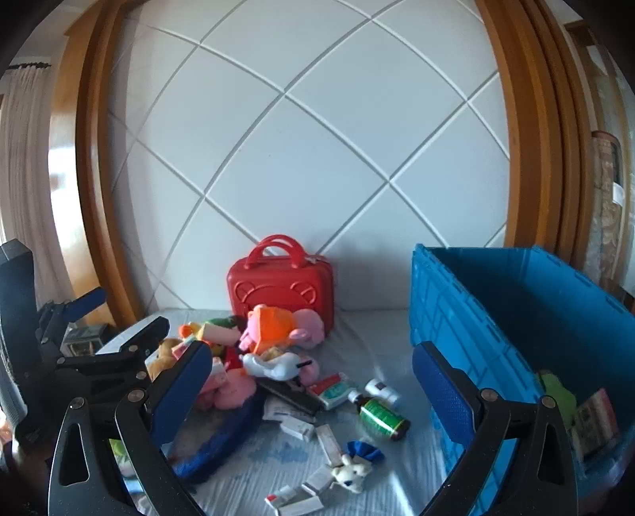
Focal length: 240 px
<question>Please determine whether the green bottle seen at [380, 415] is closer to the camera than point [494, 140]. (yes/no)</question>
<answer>Yes.</answer>
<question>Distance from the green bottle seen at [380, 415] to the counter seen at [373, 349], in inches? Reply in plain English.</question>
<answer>A straight line from the counter seen at [373, 349] to the green bottle seen at [380, 415] would be 10.1 in long.</answer>
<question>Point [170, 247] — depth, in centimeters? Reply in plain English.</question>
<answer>The distance from the camera to point [170, 247] is 82.7 cm.</answer>
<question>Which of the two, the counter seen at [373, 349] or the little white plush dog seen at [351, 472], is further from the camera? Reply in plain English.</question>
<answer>In terms of distance to the camera, between the counter seen at [373, 349] and the little white plush dog seen at [351, 472] the larger belongs to the counter.</answer>
